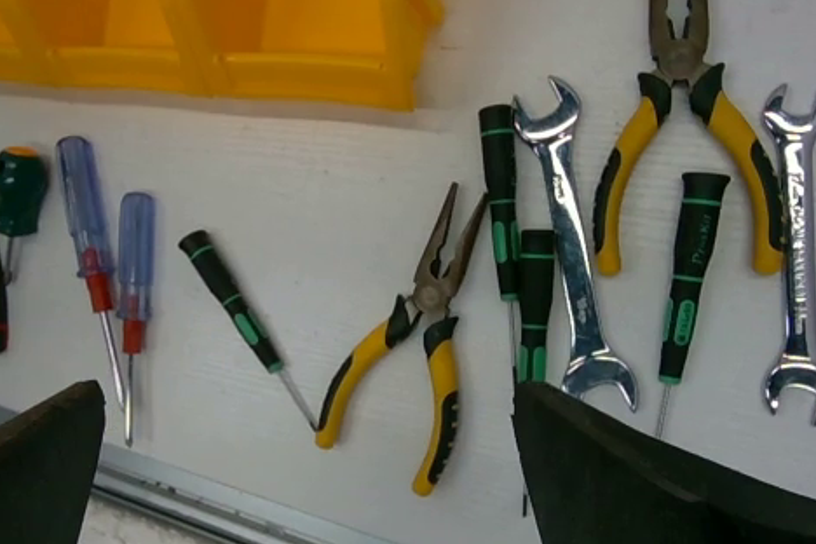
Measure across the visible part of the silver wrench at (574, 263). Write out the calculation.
Physical span: about 13.5 cm
Endpoints: (545, 117), (599, 386)
Span in pixels = sqrt((599 - 545)^2 + (386 - 117)^2) = 274 px
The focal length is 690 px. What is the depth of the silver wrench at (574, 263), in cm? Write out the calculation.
Distance from the camera = focal length * physical span / span in pixels = 690 * 13.5 / 274 = 34.0 cm
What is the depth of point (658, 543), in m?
0.09
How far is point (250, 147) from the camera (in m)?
0.41
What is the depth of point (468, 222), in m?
0.36
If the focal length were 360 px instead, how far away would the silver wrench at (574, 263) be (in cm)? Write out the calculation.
Distance from the camera = focal length * physical span / span in pixels = 360 * 13.5 / 274 = 17.7 cm
